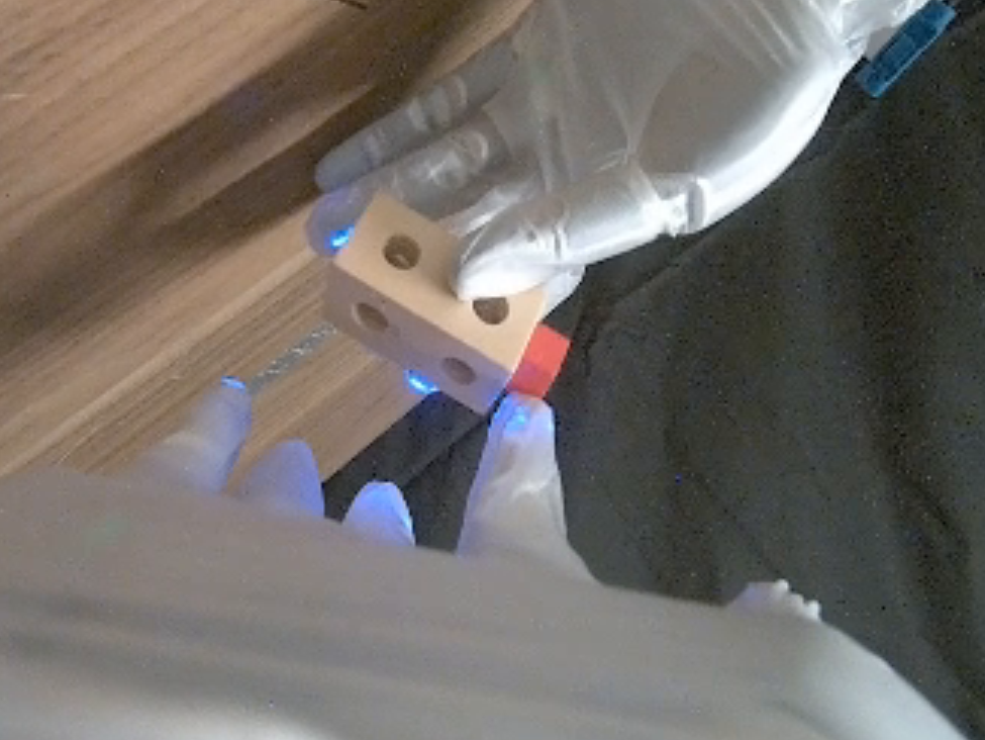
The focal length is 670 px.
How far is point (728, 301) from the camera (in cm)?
75.0
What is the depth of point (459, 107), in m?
0.254
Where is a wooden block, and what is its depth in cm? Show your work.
Position in the image: (453, 338)
Endpoints: (344, 248), (517, 359)
Size in the image = √((517 - 344)² + (359 - 248)²) = 206 px
Real size ≈ 6.6 cm
Distance = focal length · real size / size in the image = 670 · 6.6 / 206 = 21.5 cm
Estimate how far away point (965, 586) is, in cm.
66.4
